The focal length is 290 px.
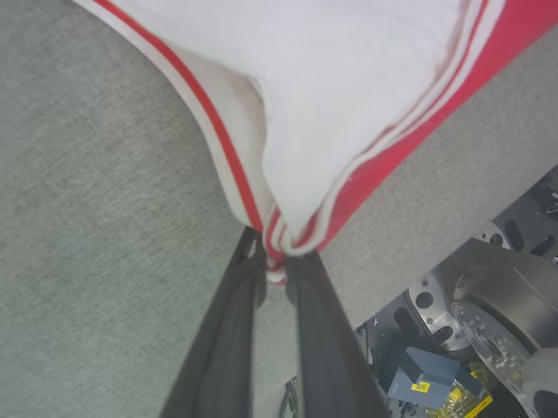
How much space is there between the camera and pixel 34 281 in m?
0.136

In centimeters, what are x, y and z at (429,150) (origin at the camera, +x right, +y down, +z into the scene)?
(8.4, -3.3, 15.4)

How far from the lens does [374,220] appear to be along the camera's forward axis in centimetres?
15.8

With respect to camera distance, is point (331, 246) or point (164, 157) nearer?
point (164, 157)

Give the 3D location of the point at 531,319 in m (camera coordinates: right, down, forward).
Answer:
(0.245, 0.108, 0.262)

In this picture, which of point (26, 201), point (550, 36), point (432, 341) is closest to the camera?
point (26, 201)

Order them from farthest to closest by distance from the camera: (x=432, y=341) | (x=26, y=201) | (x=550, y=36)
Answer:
(x=432, y=341)
(x=550, y=36)
(x=26, y=201)

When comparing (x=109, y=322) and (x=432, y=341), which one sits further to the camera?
(x=432, y=341)

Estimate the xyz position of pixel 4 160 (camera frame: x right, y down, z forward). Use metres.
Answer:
(-0.122, -0.022, 0.125)

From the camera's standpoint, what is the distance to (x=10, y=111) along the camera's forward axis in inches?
4.78

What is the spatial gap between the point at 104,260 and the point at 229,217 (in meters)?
0.063

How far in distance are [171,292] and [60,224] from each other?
6.0cm

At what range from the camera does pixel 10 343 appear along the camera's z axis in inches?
5.56

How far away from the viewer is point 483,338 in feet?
1.026

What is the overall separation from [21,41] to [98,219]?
0.272 feet

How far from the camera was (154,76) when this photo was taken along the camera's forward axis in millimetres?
126

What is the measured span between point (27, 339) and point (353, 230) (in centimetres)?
17.6

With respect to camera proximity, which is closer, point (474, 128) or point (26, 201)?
point (26, 201)

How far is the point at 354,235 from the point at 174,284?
98 mm

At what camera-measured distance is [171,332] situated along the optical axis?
0.152 meters

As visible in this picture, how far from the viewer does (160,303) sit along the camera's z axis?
148 millimetres

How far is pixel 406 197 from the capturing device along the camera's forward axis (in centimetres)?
15.8

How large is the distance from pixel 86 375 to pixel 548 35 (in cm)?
32.0
